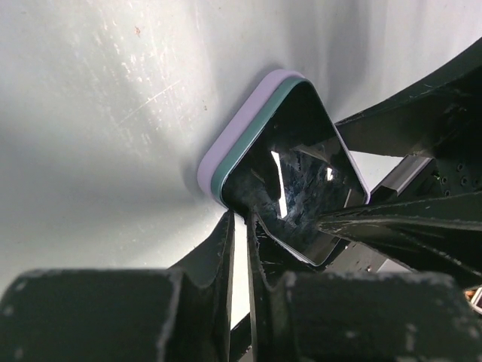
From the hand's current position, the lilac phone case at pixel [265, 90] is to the right.
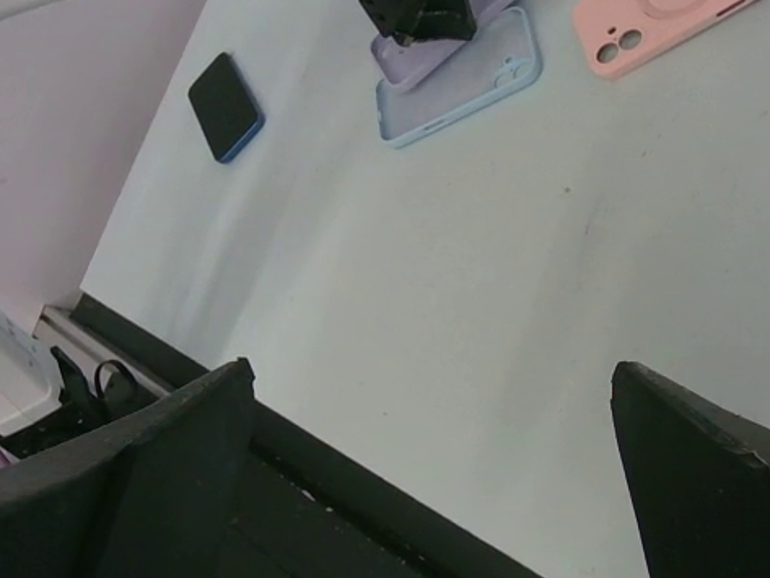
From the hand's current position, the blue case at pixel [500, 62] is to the right.
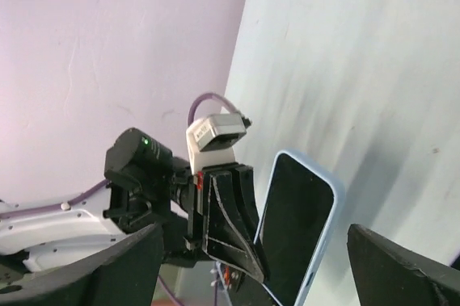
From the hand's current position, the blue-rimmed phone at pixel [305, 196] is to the right.
